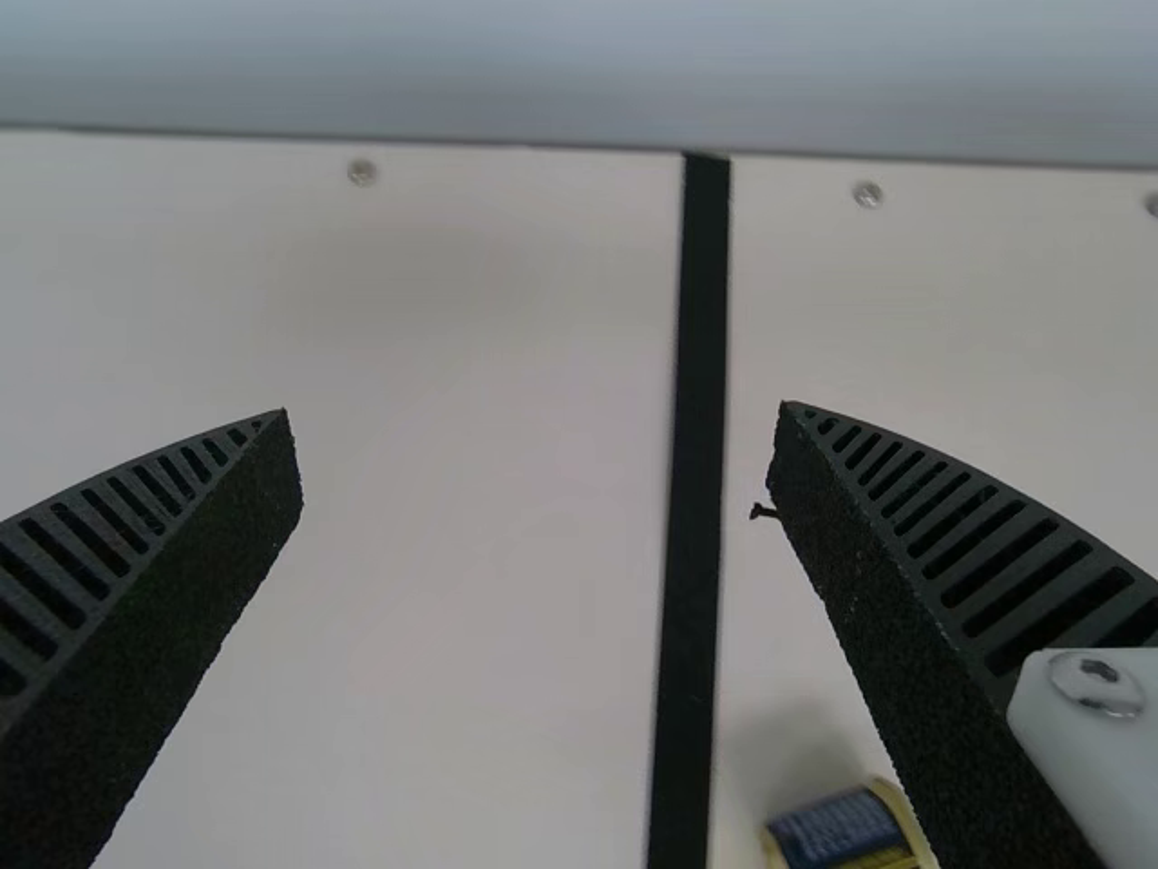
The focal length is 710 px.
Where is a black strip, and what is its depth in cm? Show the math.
Position in the image: (684, 687)
Edges: (670, 512), (721, 514)
Span in pixels = sqrt((721 - 670)^2 + (514 - 512)^2) = 51 px
Real span ≈ 2.2 cm
Depth = focal length * real span / span in pixels = 710 * 2.2 / 51 = 30.6 cm
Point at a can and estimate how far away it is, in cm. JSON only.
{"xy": [862, 828], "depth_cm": 26.0}
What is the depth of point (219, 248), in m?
0.354
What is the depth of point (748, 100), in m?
0.371
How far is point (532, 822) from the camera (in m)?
0.274
